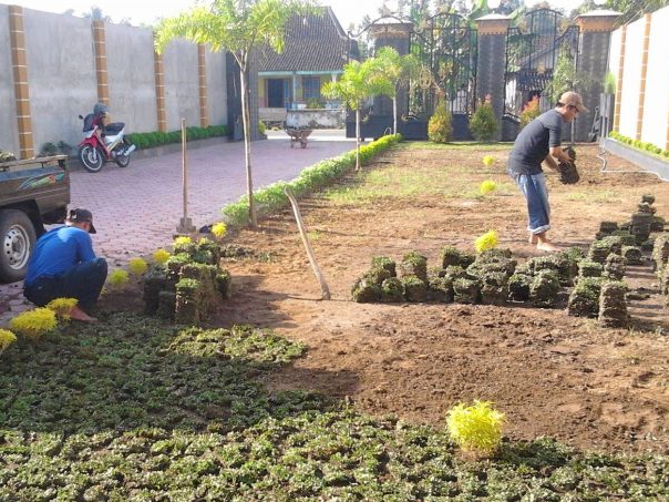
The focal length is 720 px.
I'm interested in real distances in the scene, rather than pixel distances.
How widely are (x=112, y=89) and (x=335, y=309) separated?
15978mm

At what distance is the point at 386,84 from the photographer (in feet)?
65.5

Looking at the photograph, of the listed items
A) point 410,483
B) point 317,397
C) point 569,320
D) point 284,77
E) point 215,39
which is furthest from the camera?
point 284,77

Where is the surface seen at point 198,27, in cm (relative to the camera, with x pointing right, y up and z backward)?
(-171, 282, -910)

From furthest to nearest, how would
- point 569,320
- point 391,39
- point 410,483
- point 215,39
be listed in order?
point 391,39 > point 215,39 > point 569,320 > point 410,483

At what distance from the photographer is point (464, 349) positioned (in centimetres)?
490

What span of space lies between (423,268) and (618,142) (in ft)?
55.0

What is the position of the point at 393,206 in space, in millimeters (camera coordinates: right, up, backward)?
(954, 714, -11697)

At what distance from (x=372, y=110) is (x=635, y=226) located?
72.2 feet

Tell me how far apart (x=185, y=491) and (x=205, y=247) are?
12.4ft

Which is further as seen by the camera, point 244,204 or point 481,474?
point 244,204

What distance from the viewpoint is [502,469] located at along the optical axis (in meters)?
3.37

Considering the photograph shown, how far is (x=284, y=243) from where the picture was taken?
8.85 m

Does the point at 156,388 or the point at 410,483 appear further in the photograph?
the point at 156,388

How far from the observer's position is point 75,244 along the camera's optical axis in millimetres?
5774

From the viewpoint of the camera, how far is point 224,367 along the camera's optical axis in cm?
466

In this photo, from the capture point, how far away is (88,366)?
468cm

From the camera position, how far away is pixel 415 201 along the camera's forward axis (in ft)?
40.0

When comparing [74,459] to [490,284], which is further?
[490,284]

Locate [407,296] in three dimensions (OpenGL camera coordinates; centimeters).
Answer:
(61, -38, -612)

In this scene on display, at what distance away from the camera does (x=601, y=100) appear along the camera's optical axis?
83.0ft

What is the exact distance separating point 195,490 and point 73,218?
340 centimetres

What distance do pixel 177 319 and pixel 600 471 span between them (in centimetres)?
332
